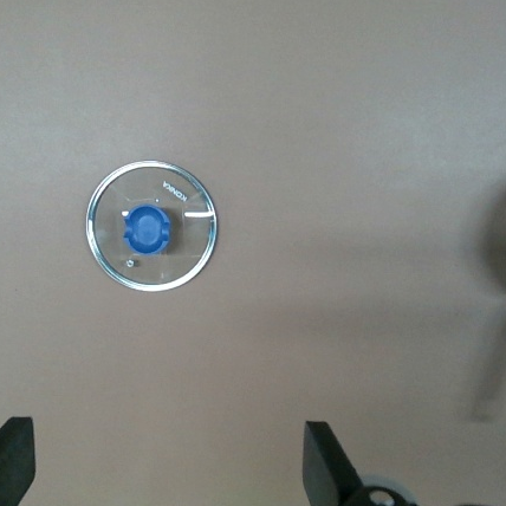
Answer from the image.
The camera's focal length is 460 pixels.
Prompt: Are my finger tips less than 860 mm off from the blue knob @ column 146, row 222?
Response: Yep.

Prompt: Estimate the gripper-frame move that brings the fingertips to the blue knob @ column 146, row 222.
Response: Left 55 mm, up 90 mm and forward 404 mm.

